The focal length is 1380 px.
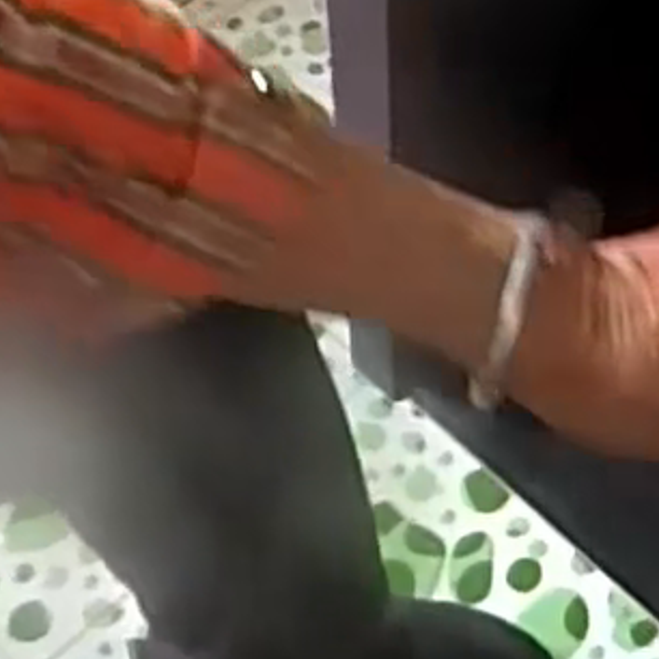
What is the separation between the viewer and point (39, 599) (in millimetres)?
862

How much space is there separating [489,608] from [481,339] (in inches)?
19.07

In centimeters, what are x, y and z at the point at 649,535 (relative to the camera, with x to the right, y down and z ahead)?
(13.1, 8.4, 55.4)

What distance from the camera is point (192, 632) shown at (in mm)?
707

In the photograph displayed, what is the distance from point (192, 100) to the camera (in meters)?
0.347

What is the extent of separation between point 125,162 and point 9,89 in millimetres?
33

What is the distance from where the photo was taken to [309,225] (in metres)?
0.369

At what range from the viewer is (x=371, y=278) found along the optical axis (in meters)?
0.381

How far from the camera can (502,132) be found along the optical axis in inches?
21.91

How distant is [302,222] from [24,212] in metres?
0.071

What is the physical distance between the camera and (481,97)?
0.549m

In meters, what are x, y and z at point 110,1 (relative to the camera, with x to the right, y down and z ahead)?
(-0.050, -0.075, 0.334)

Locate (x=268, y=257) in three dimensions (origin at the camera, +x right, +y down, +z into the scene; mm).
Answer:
(-16, -18, 366)

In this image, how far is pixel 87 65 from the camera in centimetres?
33.0

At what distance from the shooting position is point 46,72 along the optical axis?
12.74 inches
